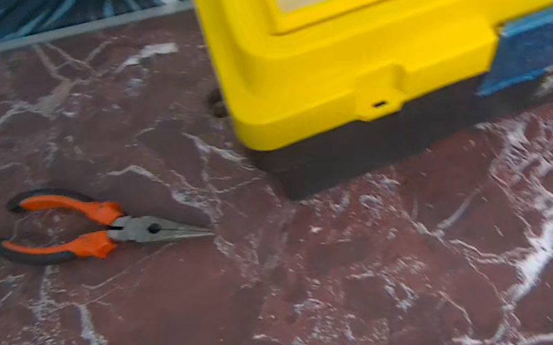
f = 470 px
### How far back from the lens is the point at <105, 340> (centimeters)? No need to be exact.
About 36 cm.

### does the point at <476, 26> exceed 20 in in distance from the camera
No.

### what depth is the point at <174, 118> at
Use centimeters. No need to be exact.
About 42 cm.

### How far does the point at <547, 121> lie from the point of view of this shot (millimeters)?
About 371 mm.

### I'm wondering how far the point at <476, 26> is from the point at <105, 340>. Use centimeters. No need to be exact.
About 32 cm.

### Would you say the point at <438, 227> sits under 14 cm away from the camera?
No.

